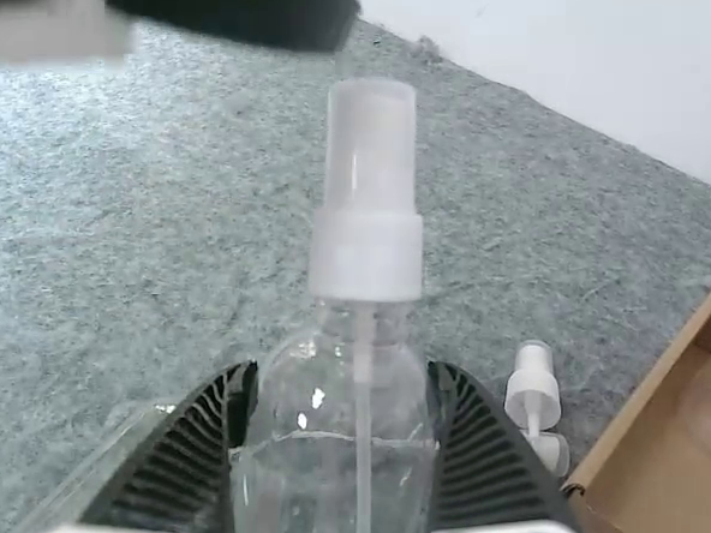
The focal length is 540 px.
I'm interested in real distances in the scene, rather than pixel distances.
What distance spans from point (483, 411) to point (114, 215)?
0.998ft

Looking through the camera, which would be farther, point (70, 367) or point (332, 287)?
point (70, 367)

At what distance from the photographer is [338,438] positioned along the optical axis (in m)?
0.118

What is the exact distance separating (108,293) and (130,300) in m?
0.014

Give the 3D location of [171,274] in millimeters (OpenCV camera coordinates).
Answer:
(-107, 5, 317)

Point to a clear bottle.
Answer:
(332,439)

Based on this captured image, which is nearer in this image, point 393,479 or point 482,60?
point 393,479

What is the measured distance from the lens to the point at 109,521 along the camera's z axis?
7.7 centimetres

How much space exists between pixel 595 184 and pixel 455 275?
0.150 meters

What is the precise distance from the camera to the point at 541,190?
1.334 ft

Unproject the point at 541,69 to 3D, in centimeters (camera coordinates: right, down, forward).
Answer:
(16.1, -17.1, 46.8)

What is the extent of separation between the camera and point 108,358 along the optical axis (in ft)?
0.922

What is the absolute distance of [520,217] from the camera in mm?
388

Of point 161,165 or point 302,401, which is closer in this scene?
point 302,401

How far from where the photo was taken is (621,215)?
0.393m

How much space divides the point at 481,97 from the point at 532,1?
84 millimetres

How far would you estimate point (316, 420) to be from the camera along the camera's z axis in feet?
0.388

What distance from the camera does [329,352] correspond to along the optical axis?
11.9cm
